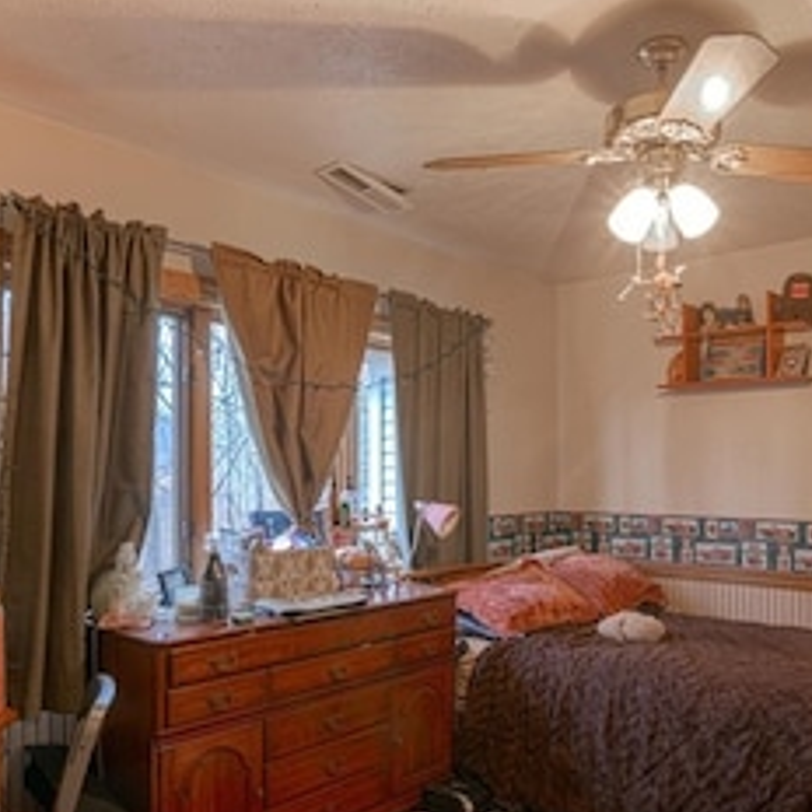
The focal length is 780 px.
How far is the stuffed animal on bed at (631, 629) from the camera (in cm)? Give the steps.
Endpoints: (595, 627), (666, 627)
Real size ≈ 29.1 cm
Size in the image = 666 - 595 = 71 px
Distance = focal length * real size / size in the image = 780 * 29.1 / 71 = 319.7 cm
